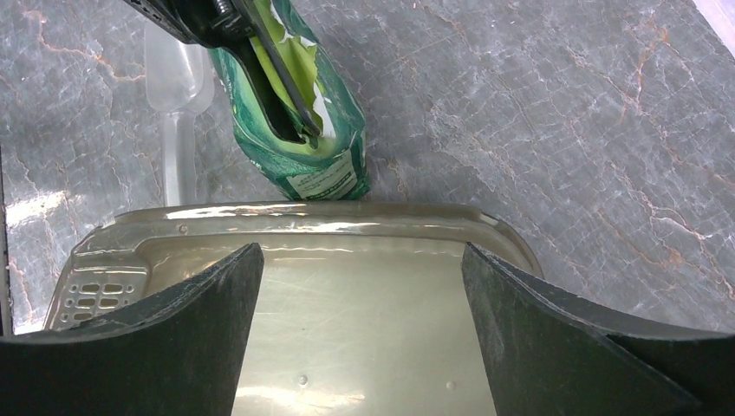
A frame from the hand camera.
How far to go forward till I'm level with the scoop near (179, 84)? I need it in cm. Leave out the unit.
26.4
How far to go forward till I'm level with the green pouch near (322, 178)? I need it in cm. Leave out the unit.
9.3
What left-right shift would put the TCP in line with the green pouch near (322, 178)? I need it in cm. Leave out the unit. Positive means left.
2.6
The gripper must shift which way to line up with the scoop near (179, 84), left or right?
left
